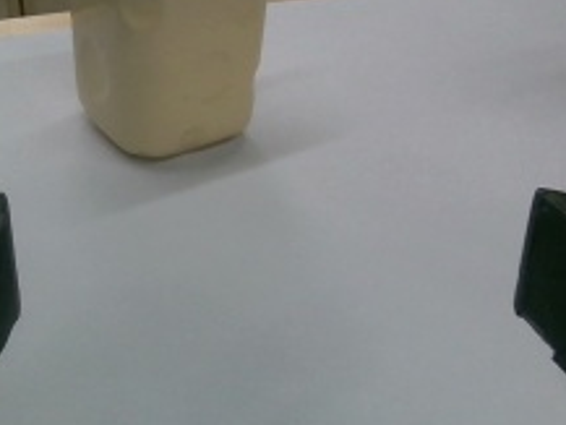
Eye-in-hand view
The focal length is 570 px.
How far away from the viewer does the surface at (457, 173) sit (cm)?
32.2

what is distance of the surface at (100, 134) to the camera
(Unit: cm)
30.5

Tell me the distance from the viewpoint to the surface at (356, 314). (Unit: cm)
22.7

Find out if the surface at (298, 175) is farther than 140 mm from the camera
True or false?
true

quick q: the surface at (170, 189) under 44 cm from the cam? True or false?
true

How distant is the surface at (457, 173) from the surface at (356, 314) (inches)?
5.2

